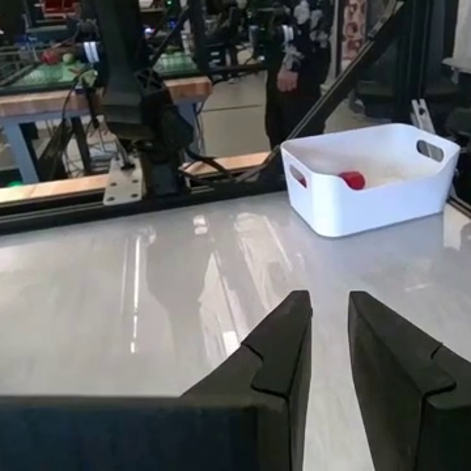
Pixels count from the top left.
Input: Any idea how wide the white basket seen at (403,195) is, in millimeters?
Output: The white basket seen at (403,195): about 203 millimeters.
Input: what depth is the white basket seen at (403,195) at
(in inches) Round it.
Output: It's roughly 19 inches from the lens.
